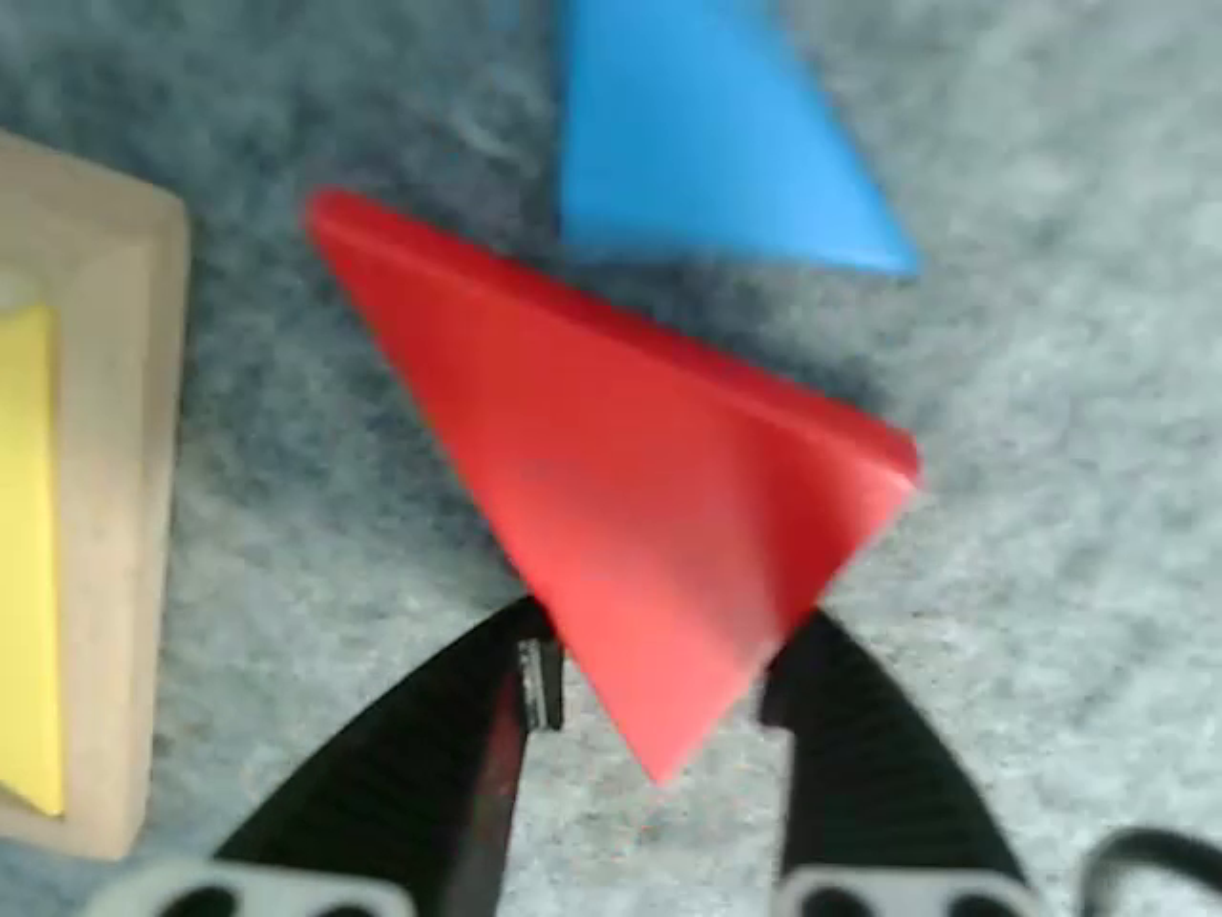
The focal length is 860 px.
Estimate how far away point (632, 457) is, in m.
0.097
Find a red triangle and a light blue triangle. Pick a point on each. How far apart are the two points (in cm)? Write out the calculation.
Red triangle: at (631, 480), depth ≈ 9.8 cm
Light blue triangle: at (707, 144), depth ≈ 8.1 cm
Difference in the image plane ≈ 3.3 cm
Depth difference = 9.8 − 8.1 = 1.7 cm
Distance = √(difference in the image plane² + depth difference²) = √(3.3² + 1.7²) = 3.7 cm
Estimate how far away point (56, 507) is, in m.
0.104
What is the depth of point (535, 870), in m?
0.158
